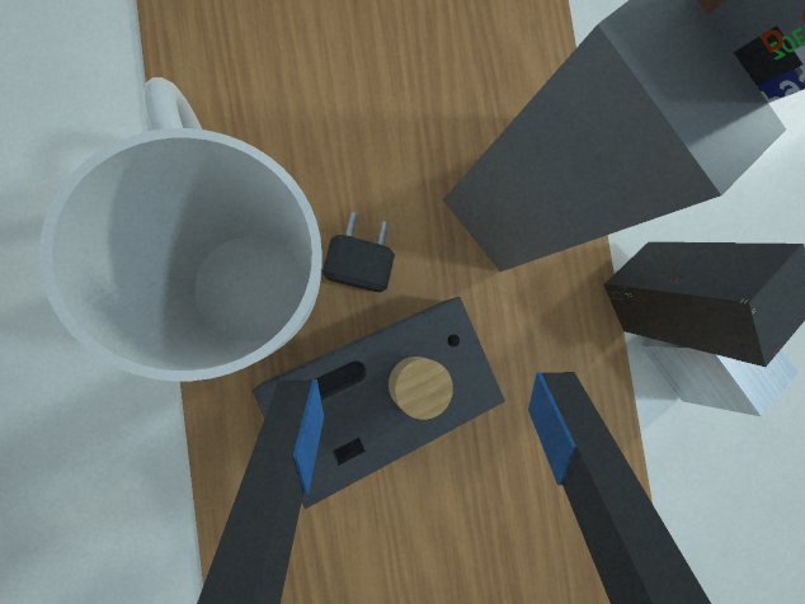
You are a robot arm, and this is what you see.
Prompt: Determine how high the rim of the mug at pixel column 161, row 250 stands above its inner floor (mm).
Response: 98

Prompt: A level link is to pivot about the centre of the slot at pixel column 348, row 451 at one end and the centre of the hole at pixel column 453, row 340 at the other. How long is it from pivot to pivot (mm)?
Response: 79

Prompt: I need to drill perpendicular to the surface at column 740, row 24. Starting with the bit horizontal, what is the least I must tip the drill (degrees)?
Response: 25

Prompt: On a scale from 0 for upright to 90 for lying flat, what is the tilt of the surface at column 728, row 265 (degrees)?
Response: 18

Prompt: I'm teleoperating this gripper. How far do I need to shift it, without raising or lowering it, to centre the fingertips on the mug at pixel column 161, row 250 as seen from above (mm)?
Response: 95

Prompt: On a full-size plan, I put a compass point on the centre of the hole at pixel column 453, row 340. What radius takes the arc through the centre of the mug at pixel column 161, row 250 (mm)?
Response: 113

